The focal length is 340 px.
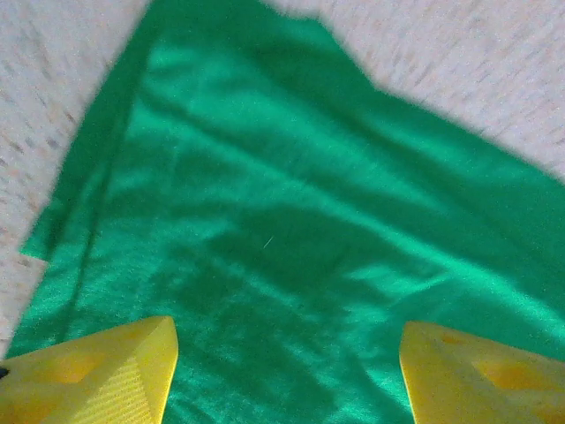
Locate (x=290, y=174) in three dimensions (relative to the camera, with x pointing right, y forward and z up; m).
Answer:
(0.004, 0.149, 0.016)

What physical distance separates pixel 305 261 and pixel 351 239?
0.02m

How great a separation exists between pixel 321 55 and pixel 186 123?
0.215 feet

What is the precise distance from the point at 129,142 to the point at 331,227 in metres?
0.09

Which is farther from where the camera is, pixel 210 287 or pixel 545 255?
pixel 545 255

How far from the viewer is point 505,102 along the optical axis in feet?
0.56

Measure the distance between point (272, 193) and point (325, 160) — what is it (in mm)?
28

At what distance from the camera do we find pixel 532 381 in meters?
0.06

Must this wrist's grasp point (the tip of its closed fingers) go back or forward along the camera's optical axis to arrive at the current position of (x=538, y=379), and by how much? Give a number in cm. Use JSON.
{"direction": "back", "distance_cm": 3.0}

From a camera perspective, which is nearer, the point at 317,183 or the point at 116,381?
the point at 116,381

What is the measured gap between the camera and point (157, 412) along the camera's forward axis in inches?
3.29

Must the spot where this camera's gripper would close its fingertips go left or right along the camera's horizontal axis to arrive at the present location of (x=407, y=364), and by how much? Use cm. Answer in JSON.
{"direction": "right", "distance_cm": 3.1}

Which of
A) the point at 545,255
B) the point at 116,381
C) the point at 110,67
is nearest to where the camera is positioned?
the point at 116,381

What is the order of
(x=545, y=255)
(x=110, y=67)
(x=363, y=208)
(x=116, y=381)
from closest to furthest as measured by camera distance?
(x=116, y=381) → (x=110, y=67) → (x=363, y=208) → (x=545, y=255)

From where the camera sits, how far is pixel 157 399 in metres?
0.08

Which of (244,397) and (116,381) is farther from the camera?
(244,397)

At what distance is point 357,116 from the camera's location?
0.15 m

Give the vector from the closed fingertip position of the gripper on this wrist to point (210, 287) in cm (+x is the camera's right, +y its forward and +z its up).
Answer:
(-3.1, 5.0, 0.3)

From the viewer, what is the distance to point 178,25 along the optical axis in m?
0.14

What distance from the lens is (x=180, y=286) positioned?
140 mm

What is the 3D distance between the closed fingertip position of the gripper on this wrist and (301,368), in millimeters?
68

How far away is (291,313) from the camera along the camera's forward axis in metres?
0.15

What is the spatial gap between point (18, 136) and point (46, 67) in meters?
0.03

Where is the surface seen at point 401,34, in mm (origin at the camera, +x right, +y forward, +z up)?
(55, 157, 81)

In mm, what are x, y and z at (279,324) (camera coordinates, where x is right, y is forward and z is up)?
(-1, 149, -49)

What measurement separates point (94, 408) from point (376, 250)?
12.6 cm

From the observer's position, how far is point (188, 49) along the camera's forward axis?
0.454ft
